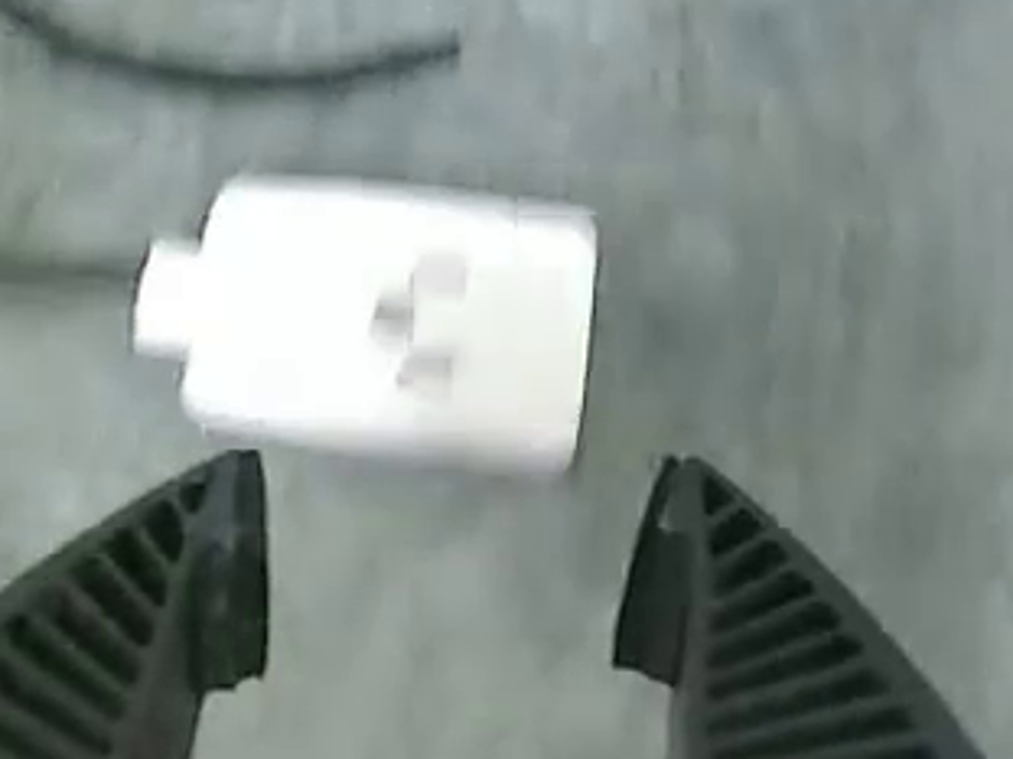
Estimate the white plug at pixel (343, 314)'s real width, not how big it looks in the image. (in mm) 33mm
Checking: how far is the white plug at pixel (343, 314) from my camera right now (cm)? 18.6cm
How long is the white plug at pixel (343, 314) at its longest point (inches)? 2.3in
